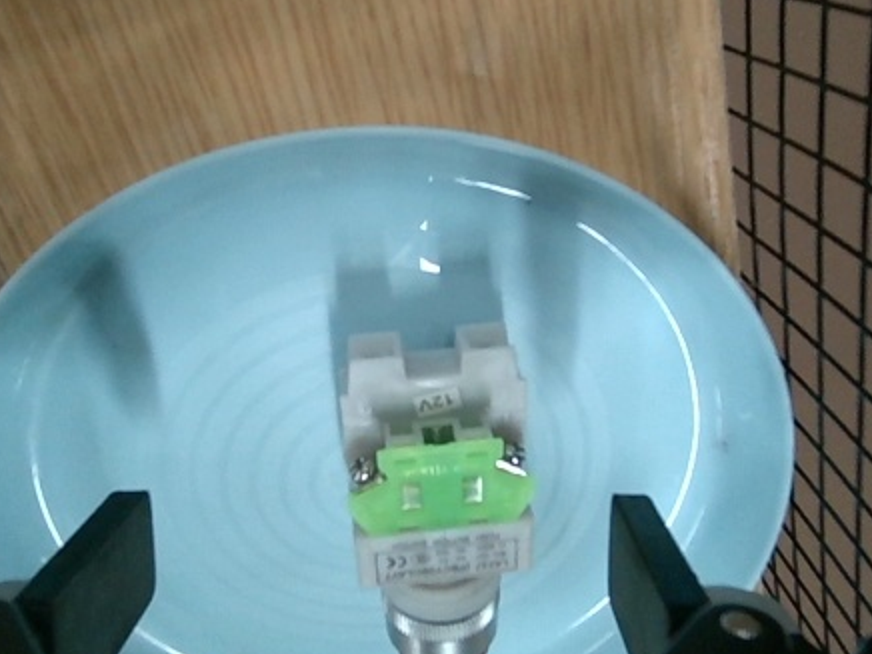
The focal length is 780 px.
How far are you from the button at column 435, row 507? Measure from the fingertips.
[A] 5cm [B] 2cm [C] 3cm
B
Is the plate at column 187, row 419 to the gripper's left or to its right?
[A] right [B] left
B
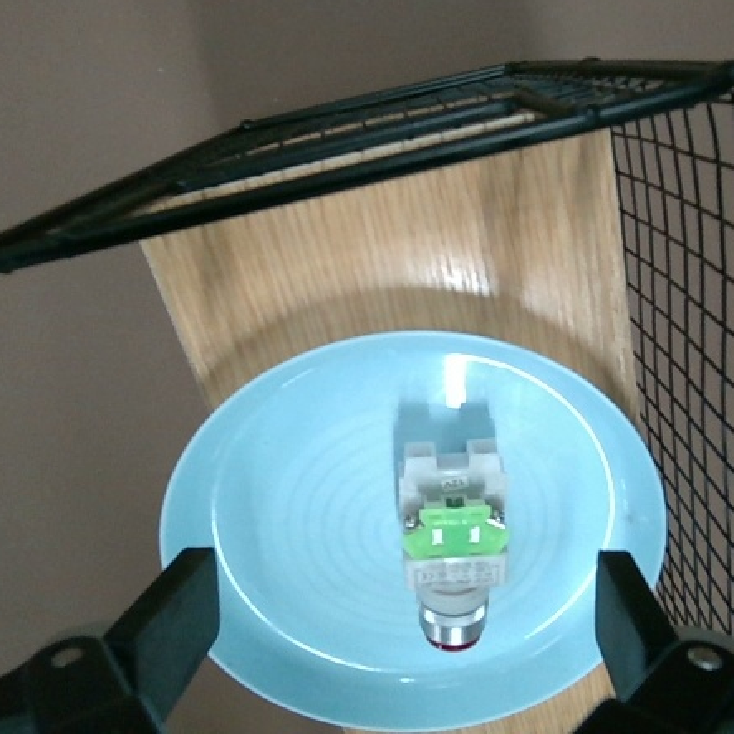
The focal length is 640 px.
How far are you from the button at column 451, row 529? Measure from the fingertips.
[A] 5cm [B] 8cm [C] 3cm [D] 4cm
A
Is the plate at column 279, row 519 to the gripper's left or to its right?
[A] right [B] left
B
